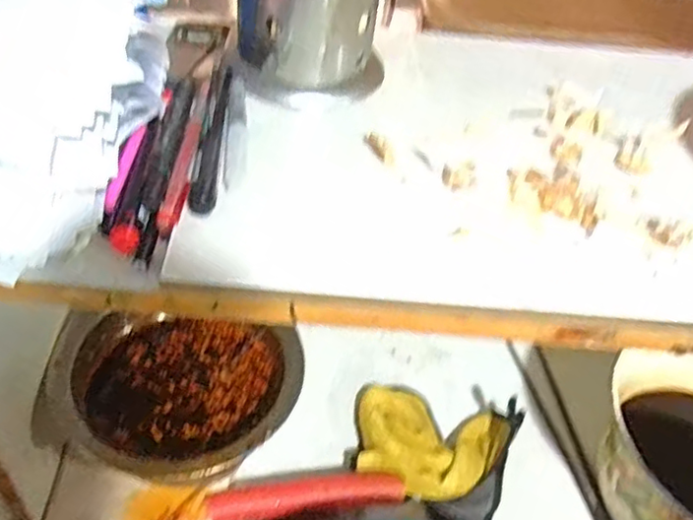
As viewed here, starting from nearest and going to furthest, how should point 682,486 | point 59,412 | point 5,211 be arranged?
point 5,211, point 59,412, point 682,486

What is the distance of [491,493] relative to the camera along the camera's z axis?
57.9cm

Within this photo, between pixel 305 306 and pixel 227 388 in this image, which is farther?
pixel 227 388

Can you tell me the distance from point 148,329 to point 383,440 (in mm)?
254

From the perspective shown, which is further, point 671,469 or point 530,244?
point 671,469

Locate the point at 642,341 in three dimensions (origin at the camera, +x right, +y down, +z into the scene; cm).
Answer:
(15.4, 4.3, 34.3)

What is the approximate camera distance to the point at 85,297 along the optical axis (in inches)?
12.69

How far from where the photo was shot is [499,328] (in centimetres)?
33.7

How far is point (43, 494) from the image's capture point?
0.530 meters

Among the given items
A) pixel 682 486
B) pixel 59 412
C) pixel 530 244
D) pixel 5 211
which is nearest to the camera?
pixel 5 211

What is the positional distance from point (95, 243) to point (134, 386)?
284 millimetres

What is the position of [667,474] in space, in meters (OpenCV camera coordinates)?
(0.321, 0.215, 0.661)

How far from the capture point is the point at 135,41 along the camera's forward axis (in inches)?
13.13

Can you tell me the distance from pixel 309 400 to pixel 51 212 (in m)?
0.402

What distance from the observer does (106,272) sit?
0.320m

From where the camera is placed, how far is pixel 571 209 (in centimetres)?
37.0

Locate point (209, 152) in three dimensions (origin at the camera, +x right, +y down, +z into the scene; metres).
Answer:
(-0.082, -0.064, 0.367)

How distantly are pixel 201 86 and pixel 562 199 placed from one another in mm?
249

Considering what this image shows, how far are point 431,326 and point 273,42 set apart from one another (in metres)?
0.226

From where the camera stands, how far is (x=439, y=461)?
59.4 cm

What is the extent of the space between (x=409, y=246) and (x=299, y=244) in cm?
6.2

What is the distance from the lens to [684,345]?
13.48 inches

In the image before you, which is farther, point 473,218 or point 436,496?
point 436,496
